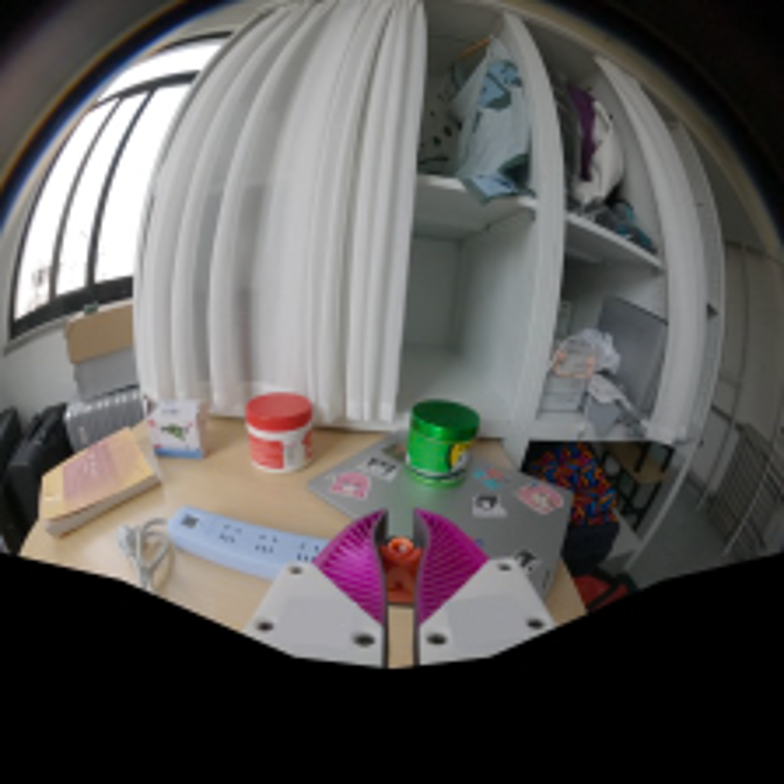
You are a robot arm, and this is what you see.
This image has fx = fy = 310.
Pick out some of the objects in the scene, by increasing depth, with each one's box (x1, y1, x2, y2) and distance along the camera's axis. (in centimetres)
1. white power strip: [168, 508, 329, 581]; 23.3 cm
2. gray laptop: [308, 430, 570, 598]; 32.7 cm
3. green jar: [406, 399, 480, 486]; 35.8 cm
4. small white box: [147, 399, 206, 458]; 37.3 cm
5. white jar with red lid: [245, 392, 312, 472]; 37.4 cm
6. clear plastic bag: [570, 329, 620, 374]; 53.9 cm

